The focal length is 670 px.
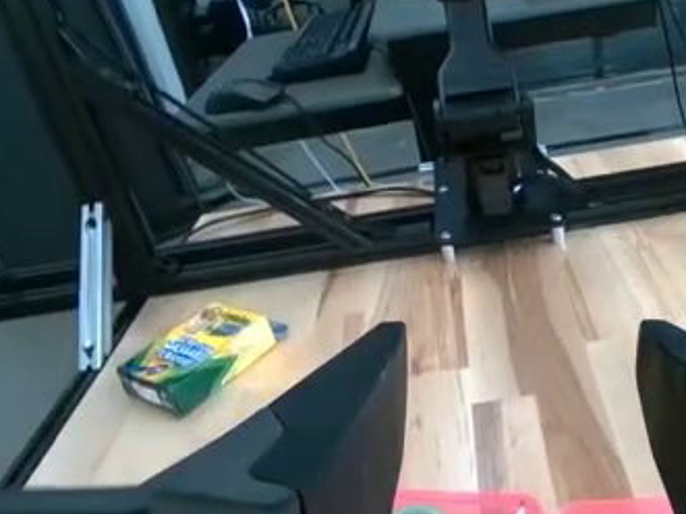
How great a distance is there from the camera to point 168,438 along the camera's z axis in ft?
1.681

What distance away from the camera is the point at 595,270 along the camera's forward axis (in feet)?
1.822

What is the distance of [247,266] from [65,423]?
0.693ft

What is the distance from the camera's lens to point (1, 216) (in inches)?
113.80

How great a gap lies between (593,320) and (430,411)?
15.0 centimetres

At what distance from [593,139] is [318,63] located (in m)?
2.124

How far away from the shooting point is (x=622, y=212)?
61.5 centimetres

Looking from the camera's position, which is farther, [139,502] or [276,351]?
[276,351]

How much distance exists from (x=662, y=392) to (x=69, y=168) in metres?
0.636

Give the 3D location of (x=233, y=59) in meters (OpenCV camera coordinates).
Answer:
(-0.209, -0.390, 1.357)

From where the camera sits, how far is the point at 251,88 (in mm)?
1001

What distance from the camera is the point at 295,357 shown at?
55.9 cm

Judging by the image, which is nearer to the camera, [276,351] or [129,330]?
[276,351]

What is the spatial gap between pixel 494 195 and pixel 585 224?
9.5cm

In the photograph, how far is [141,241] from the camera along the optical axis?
27.03 inches

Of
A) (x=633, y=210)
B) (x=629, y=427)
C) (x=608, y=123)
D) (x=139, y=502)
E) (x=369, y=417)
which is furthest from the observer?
(x=608, y=123)

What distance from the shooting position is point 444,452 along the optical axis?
426mm

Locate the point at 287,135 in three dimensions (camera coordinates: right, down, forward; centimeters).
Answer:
(-7.6, -17.6, 99.4)

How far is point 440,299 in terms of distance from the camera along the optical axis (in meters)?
0.579

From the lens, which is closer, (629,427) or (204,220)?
(629,427)

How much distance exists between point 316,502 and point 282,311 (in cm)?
56.4

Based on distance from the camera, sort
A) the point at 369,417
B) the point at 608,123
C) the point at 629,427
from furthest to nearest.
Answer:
the point at 608,123 > the point at 629,427 > the point at 369,417

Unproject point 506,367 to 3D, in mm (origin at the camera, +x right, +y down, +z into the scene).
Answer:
(120, 81, 480)
